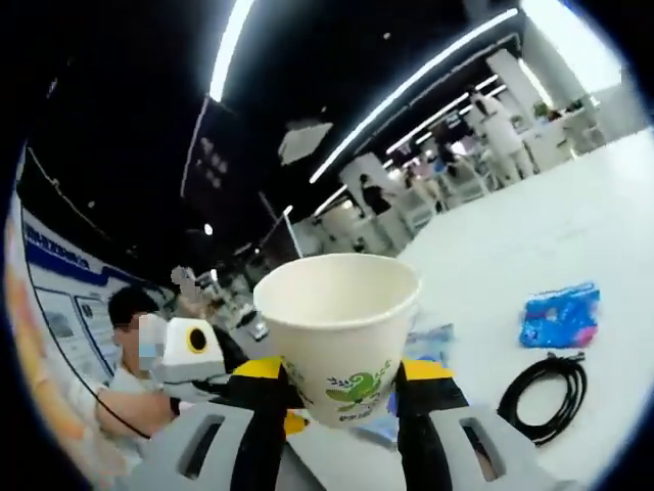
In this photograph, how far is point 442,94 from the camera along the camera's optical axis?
12.872 feet

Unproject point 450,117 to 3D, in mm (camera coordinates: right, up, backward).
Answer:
(1678, 2056, -2429)

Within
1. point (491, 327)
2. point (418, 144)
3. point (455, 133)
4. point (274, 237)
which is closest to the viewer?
point (491, 327)

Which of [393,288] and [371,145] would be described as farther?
[371,145]

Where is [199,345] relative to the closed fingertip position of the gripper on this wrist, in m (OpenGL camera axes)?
(-0.143, -0.031, -0.034)

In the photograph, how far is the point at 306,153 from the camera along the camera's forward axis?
11.266 ft

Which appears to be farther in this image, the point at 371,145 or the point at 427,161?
the point at 371,145

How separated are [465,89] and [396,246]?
182.91 inches

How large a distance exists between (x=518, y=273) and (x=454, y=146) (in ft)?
10.426

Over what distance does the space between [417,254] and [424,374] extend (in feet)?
2.545

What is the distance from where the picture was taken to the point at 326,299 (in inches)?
4.41

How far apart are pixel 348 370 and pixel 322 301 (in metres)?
0.049

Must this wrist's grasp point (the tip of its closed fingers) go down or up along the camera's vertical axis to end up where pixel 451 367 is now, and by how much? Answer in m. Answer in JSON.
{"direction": "down", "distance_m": 0.113}

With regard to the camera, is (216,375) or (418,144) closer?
(216,375)

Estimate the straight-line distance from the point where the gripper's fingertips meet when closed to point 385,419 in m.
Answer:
0.204

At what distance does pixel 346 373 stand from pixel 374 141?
5.575m

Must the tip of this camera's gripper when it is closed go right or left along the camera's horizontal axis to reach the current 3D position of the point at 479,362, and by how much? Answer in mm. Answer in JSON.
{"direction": "right", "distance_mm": 189}

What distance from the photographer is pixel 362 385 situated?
6.9cm

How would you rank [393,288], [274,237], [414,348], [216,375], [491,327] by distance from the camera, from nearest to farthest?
1. [393,288]
2. [216,375]
3. [491,327]
4. [414,348]
5. [274,237]

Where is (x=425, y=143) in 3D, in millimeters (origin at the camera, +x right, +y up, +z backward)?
(1507, 1906, -3146)

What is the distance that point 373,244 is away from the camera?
4.366 m

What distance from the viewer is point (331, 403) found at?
7.4cm

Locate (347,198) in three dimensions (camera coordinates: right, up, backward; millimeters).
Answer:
(240, 1326, -5033)

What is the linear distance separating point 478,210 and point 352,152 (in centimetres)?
471.2

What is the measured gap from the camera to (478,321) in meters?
0.301

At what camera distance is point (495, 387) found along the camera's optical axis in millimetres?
175

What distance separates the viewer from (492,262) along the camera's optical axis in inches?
16.31
